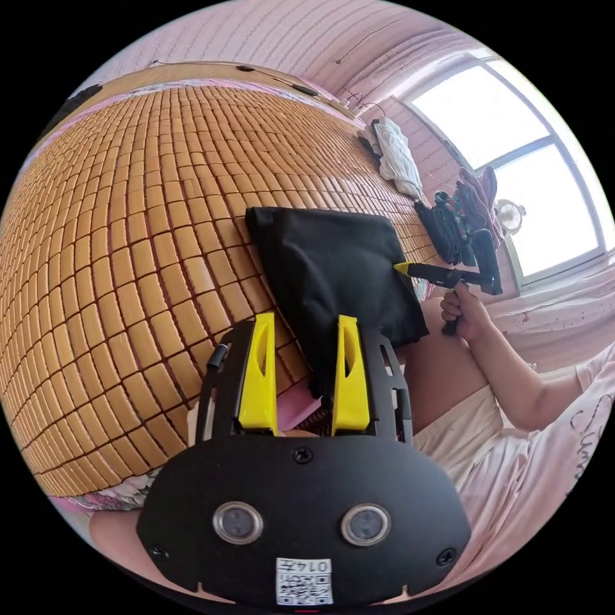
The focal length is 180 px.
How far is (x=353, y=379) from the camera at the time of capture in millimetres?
77

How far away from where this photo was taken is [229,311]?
0.532ft

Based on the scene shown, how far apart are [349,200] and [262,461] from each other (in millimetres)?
411

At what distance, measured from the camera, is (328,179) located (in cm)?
31.0

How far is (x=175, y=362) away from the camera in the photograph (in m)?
0.125

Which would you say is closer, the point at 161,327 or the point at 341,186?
the point at 161,327

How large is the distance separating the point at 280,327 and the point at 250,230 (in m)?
0.119

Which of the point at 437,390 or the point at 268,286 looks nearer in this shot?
the point at 268,286

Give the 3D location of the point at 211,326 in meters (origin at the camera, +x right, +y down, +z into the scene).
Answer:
(-0.090, 0.012, 0.150)

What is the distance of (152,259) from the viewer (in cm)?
13.1

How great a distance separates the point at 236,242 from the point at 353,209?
0.850ft

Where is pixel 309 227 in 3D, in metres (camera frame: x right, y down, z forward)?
(0.000, -0.100, 0.196)

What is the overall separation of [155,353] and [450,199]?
940 mm

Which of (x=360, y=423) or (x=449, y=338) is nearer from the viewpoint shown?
(x=360, y=423)

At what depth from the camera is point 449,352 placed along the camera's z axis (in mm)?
293

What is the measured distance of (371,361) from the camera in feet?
0.282

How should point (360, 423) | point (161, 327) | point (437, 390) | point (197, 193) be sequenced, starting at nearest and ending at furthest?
point (360, 423)
point (161, 327)
point (197, 193)
point (437, 390)

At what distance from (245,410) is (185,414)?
0.108 m

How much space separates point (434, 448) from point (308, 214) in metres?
0.388

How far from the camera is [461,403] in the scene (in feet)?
0.720

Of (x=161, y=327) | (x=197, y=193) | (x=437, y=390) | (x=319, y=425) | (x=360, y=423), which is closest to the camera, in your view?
(x=360, y=423)

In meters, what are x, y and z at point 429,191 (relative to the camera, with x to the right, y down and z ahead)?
(0.969, -0.992, 1.063)

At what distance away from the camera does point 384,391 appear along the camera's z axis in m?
0.071
